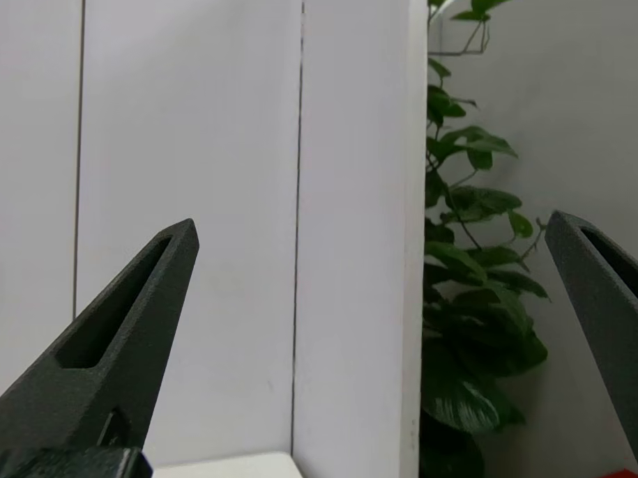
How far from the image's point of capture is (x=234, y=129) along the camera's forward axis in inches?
34.64

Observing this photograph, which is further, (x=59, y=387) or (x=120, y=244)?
(x=120, y=244)

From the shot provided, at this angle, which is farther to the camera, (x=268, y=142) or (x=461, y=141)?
(x=461, y=141)

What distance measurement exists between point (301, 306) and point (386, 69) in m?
0.471

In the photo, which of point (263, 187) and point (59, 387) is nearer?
point (59, 387)

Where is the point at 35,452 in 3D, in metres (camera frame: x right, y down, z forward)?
(-0.039, 0.030, 0.064)

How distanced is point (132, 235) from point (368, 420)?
1.700ft

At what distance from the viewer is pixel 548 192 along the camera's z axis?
1.311 m

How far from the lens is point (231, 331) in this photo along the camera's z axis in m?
0.884

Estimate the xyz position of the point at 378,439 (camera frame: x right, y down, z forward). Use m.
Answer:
(0.083, 0.276, 0.614)

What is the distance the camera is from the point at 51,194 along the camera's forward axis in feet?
2.574

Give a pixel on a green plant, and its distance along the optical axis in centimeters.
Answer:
[480,270], 87.2 centimeters

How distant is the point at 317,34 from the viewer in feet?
2.761

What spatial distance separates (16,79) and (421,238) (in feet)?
2.315

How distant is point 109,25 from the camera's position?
812 millimetres

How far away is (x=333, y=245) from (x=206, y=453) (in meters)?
0.480

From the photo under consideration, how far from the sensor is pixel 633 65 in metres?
1.105

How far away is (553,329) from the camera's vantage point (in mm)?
1301
